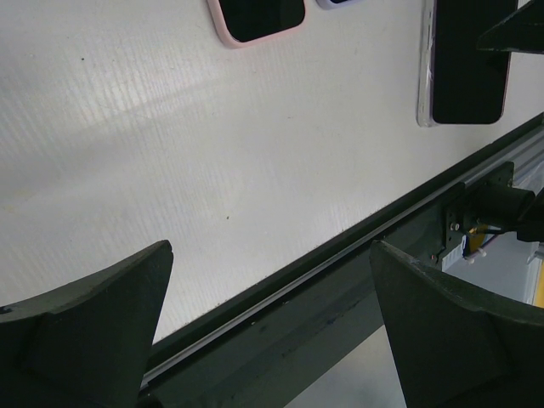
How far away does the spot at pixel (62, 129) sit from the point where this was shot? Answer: That's 19.1cm.
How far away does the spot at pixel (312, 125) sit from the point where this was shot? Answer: That's 29.6cm.
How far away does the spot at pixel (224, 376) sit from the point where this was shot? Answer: That's 30.9cm.
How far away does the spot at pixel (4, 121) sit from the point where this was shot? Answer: That's 17.6cm.
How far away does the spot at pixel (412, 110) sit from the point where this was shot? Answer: That's 37.1cm.
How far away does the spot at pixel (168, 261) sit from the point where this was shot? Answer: That's 14.5cm.
